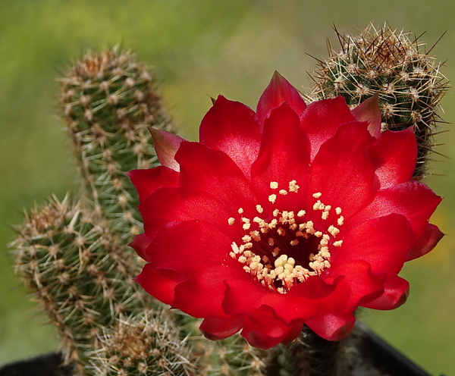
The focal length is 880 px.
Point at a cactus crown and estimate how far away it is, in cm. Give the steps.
Position in the image: (387, 79)
Edge pixels: (336, 31), (440, 120)
Apparent size = sqrt((440 - 336)^2 + (120 - 31)^2) = 137 px
True size ≈ 2.2 cm
Depth = focal length * true size / apparent size = 880 * 2.2 / 137 = 14.1 cm
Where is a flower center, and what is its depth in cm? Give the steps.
Position in the image: (287, 241)
Edge pixels: (240, 262), (343, 217)
Apparent size = sqrt((343 - 240)^2 + (262 - 217)^2) = 112 px
True size ≈ 1.8 cm
Depth = focal length * true size / apparent size = 880 * 1.8 / 112 = 14.1 cm
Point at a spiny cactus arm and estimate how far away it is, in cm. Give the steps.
Position in the image: (77, 273)
Edge pixels: (45, 206), (103, 326)
Apparent size = sqrt((103 - 45)^2 + (326 - 206)^2) = 133 px
True size ≈ 2.6 cm
Depth = focal length * true size / apparent size = 880 * 2.6 / 133 = 17.2 cm
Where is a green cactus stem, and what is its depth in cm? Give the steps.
Position in the image: (111, 130)
Edge pixels: (107, 50), (123, 242)
Apparent size = sqrt((123 - 107)^2 + (242 - 50)^2) = 193 px
True size ≈ 4.1 cm
Depth = focal length * true size / apparent size = 880 * 4.1 / 193 = 18.7 cm
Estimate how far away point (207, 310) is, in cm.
12.0
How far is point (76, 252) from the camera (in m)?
0.173
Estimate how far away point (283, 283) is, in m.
0.135
